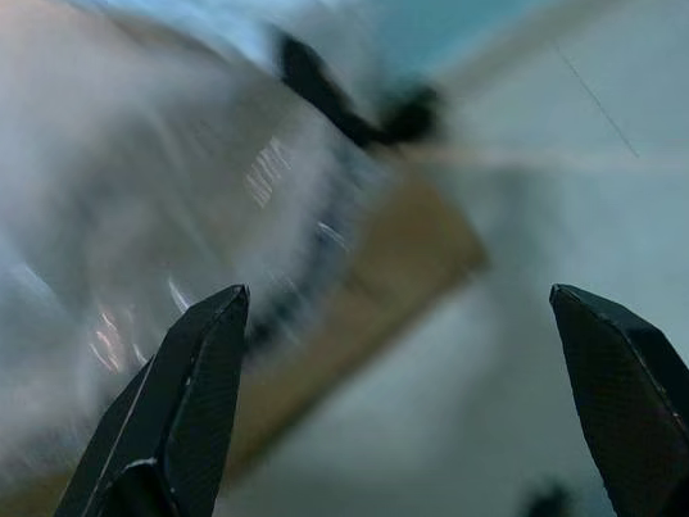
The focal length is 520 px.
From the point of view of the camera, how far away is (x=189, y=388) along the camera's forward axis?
7.9cm

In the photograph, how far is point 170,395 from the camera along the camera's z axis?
0.252 ft

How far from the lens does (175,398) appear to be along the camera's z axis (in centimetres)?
7.7

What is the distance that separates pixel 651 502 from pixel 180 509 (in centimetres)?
6.8

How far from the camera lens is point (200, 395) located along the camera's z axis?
0.083 meters

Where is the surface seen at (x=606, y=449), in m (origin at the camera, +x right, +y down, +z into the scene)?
(0.045, 0.032, 0.089)

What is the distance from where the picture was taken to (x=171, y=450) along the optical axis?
73mm

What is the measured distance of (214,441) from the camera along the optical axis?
0.296 ft

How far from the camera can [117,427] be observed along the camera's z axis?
7.3 centimetres

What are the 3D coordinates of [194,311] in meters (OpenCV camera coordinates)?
(-0.027, 0.010, 0.096)

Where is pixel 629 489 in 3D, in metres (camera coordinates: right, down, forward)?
(0.045, 0.036, 0.082)

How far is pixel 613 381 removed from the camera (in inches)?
3.43

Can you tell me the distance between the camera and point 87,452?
0.072 metres
